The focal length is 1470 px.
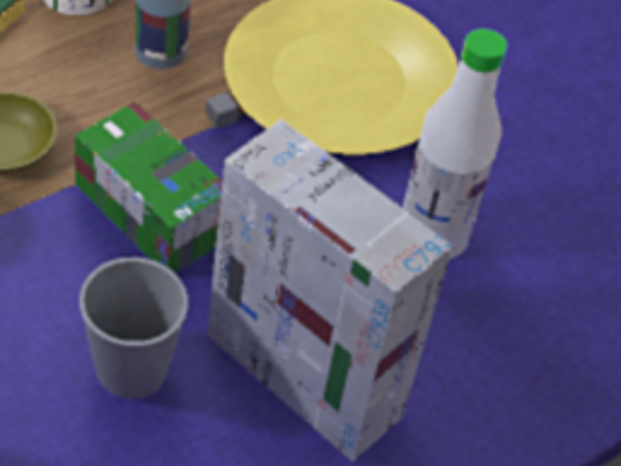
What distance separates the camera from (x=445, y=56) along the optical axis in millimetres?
1439

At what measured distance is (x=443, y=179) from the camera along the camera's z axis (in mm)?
1228

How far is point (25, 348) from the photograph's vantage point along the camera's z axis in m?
1.20

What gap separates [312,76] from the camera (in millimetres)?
1424
